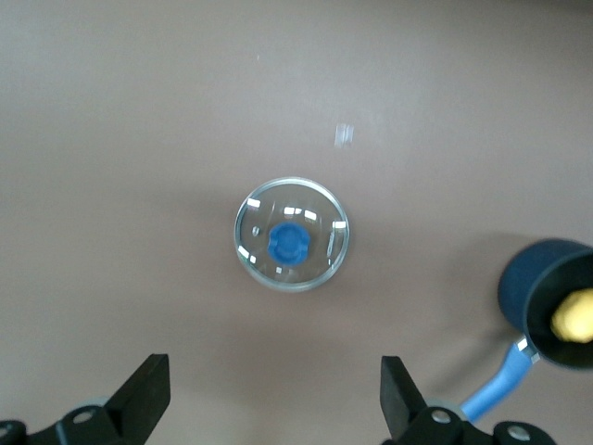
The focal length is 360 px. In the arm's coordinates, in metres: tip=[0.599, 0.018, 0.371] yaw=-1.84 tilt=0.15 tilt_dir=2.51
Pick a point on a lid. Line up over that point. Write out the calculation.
Lid: pixel (292, 235)
Going straight down, the gripper lands at: (306, 209)
Gap right in the image ≈ -0.017 m
Gap up in the image ≈ -0.024 m
Image right, in the arm's axes = (cos(yaw), sin(yaw)) = (cos(-1.84), sin(-1.84)) = (-0.266, -0.964)
Image up, in the arm's axes = (-sin(yaw), cos(yaw)) = (0.964, -0.266)
Move = gap right × image right + gap up × image up = -0.017 × (-0.266, -0.964) + (-0.024) × (0.964, -0.266) = (-0.019, 0.023) m
Target = tip + move = (0.599, 0.018) + (-0.019, 0.023) = (0.580, 0.041) m
Distance to move = √((-0.019)² + 0.023²) = 0.030 m
Lined up before the move (within 0.02 m)? 0.030 ≥ 0.02, so no
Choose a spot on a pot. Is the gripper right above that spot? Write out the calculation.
Pot: pixel (527, 290)
Going straight down, the gripper lands at: (306, 209)
Gap right in the image ≈ 0.289 m
Gap up in the image ≈ -0.097 m
Image right, in the arm's axes = (cos(yaw), sin(yaw)) = (cos(-1.84), sin(-1.84)) = (-0.266, -0.964)
Image up, in the arm's axes = (-sin(yaw), cos(yaw)) = (0.964, -0.266)
Move = gap right × image right + gap up × image up = 0.289 × (-0.266, -0.964) + (-0.097) × (0.964, -0.266) = (-0.170, -0.253) m
Target = tip + move = (0.599, 0.018) + (-0.170, -0.253) = (0.429, -0.235) m
Distance to move = √((-0.170)² + (-0.253)²) = 0.305 m
Lined up (within 0.02 m)? 0.305 ≥ 0.02, so no
